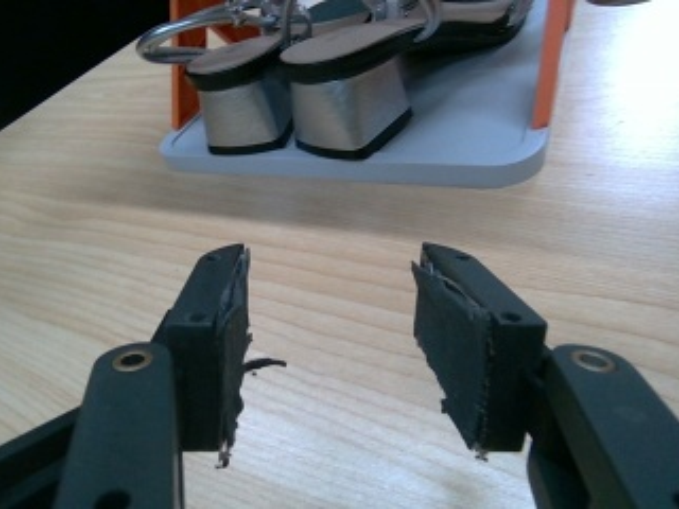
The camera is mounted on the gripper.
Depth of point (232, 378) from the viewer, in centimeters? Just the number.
8.1
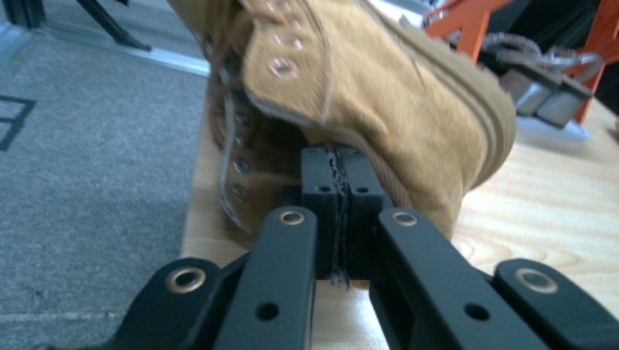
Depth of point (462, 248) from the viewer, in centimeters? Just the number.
21.2
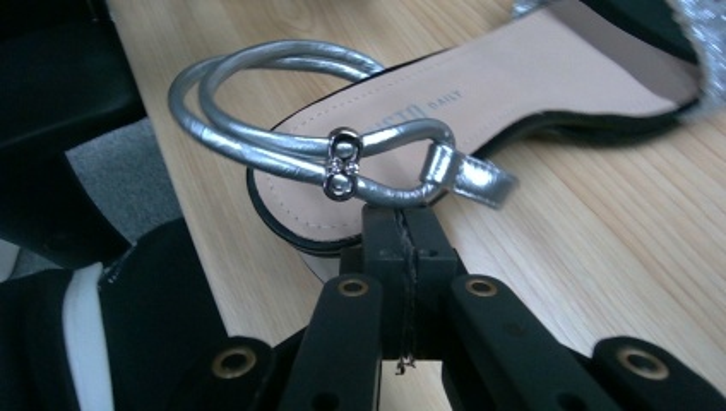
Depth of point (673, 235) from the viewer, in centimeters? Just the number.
15.0
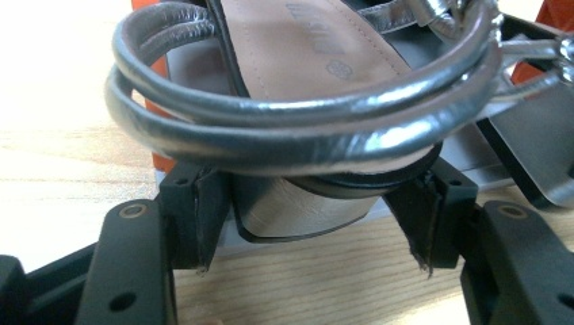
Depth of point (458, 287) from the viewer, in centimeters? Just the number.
13.0
